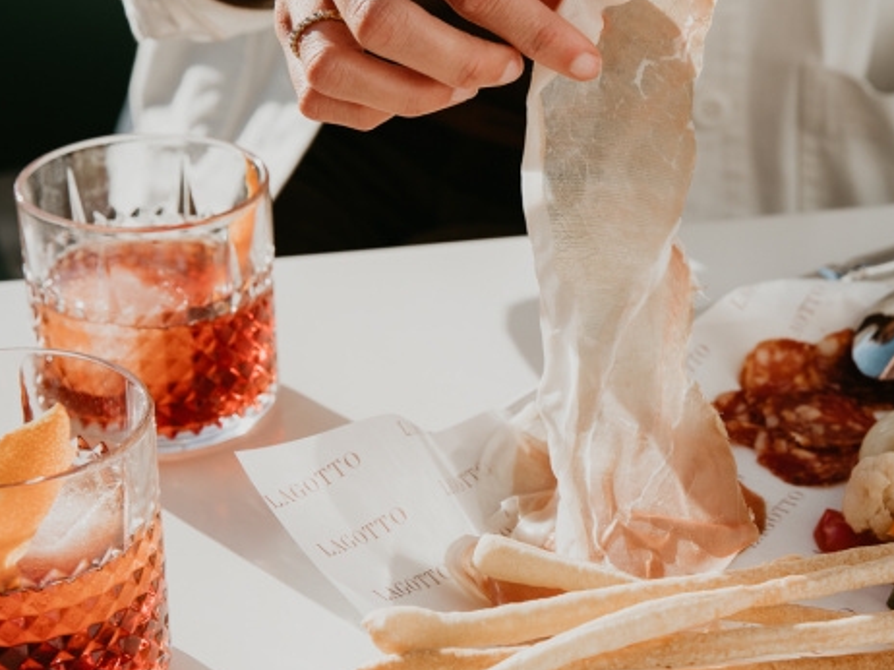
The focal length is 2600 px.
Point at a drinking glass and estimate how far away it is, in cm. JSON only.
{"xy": [159, 272], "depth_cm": 86.7}
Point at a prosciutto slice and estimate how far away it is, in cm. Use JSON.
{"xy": [627, 256], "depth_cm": 79.6}
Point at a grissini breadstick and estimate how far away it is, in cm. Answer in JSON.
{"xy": [807, 585], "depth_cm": 71.6}
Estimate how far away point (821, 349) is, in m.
0.913
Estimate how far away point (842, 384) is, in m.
0.904
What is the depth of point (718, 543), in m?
0.798
